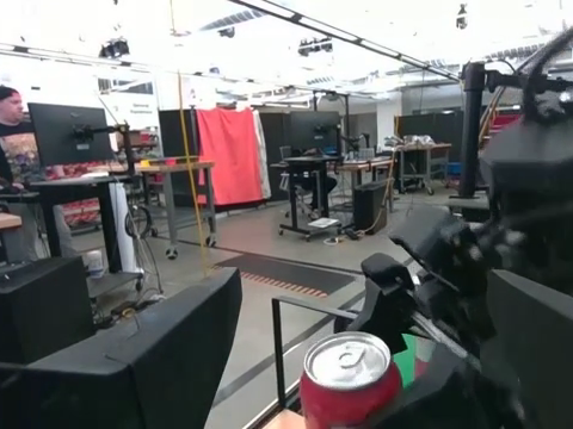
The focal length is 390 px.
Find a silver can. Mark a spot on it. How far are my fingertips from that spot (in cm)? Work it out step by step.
Where the fingertips would meet: pixel (366, 285), depth ≈ 11.0 cm
Silver can: pixel (346, 362), depth ≈ 24.8 cm
Forward = object depth - fingertip depth = 24.8 - 11.0 = 13.8 cm
Right of the fingertips ≈ 0.0 cm
Down from the fingertips ≈ 7.4 cm
Straight-line distance = √(forward² + right² + down²) = √(13.8² + 0.0² + 7.4²) = 15.7 cm
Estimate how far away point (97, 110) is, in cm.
290.7
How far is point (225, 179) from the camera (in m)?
5.522
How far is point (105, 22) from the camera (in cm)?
484.6
